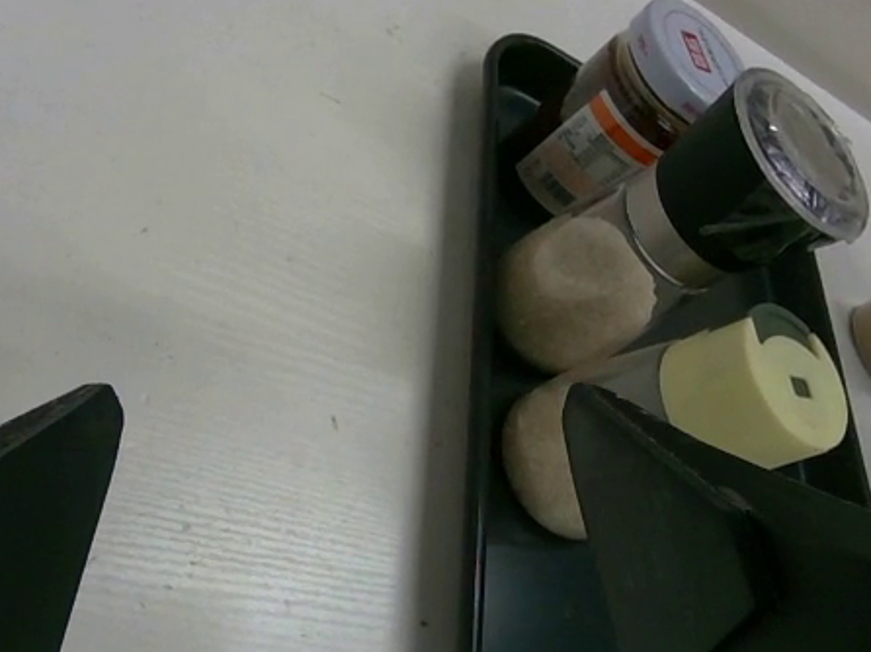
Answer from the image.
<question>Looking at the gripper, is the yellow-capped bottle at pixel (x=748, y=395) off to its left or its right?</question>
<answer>Right.</answer>
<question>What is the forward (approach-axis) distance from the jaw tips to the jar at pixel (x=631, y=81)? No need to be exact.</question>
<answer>19 centimetres.</answer>
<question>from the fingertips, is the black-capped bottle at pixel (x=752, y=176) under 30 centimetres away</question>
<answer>Yes.</answer>
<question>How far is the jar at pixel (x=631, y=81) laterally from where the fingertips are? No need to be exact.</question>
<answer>11 centimetres right.</answer>
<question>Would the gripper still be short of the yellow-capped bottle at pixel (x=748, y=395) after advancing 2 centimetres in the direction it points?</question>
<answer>Yes.</answer>
